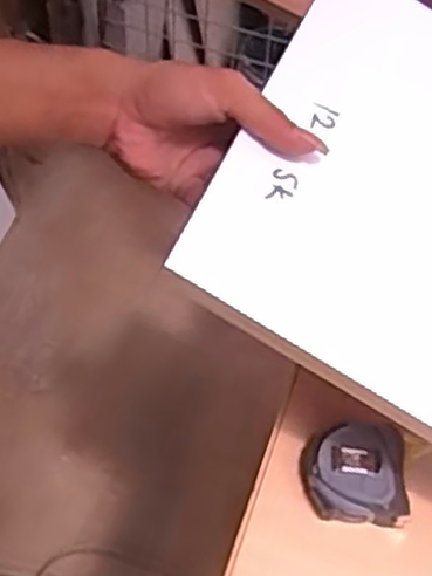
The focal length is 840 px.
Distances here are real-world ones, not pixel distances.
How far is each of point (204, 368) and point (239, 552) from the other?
930 mm

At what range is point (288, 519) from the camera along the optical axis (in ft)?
1.985

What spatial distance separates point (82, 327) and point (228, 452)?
34.5 centimetres

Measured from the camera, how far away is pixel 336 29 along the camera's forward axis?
635mm

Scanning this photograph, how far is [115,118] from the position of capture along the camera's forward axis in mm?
492

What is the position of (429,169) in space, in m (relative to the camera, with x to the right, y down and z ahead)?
(0.177, -0.099, 0.687)

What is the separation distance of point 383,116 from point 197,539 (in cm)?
91.8

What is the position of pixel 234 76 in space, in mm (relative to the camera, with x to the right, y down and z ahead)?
(11, -124, 479)

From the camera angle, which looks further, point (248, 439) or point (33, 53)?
point (248, 439)

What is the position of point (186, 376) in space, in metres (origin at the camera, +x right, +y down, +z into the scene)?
(-0.051, 0.152, 1.506)

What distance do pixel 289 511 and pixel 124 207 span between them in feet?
3.750

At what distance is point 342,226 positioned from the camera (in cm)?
73.3

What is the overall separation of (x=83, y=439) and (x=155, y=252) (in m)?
0.385

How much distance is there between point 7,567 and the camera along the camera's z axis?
1.333 meters

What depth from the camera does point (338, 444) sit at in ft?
1.947

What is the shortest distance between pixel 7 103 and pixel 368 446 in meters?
0.331

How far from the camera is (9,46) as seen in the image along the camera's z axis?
47.7 cm

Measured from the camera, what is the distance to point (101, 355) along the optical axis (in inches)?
59.60

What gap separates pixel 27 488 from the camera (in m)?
1.398
